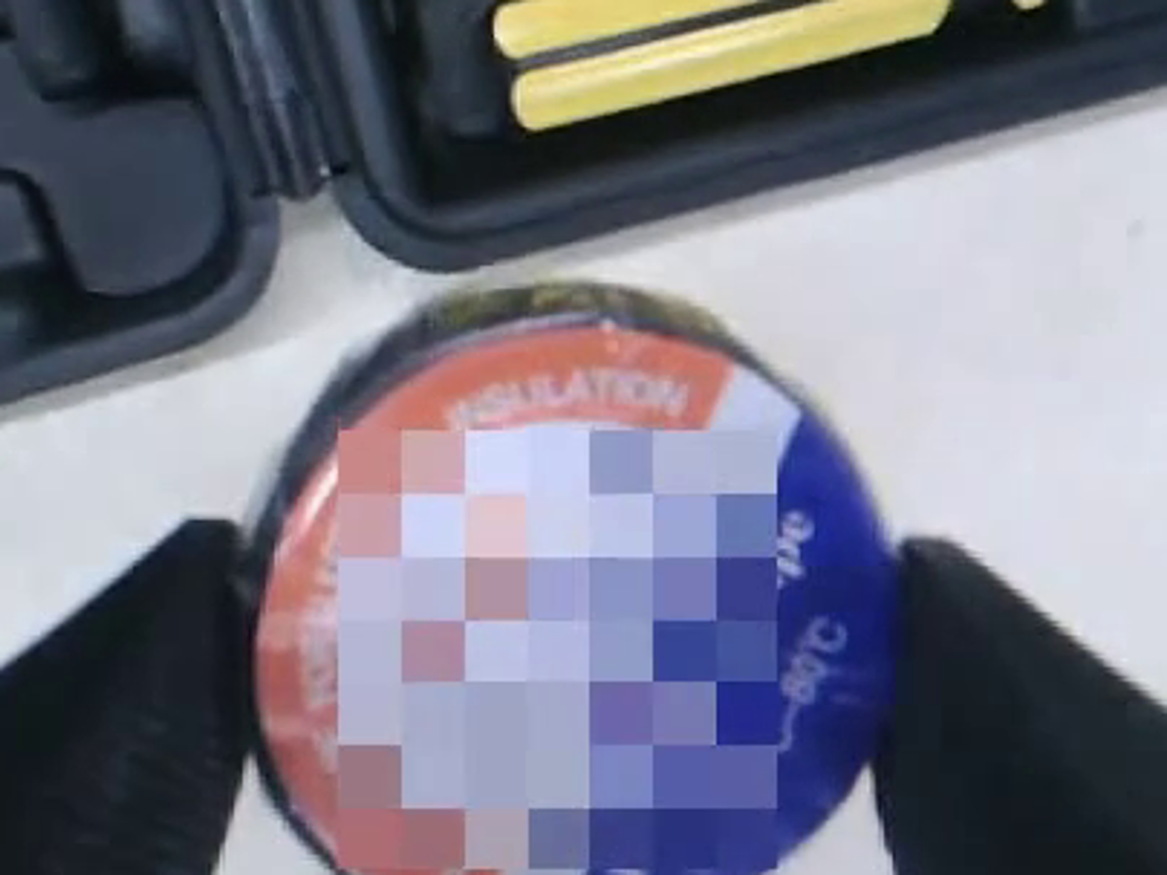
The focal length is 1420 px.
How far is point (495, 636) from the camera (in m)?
0.11
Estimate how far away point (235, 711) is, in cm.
11.3
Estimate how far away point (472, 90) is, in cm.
19.6
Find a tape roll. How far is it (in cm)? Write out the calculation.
Pixel: (573, 567)
Edges: (258, 620), (891, 620)
Size in the image = 891 - 258 = 633 px
Real size ~ 4.9 cm
Depth = focal length * real size / size in the image = 1420 * 4.9 / 633 = 11.0 cm
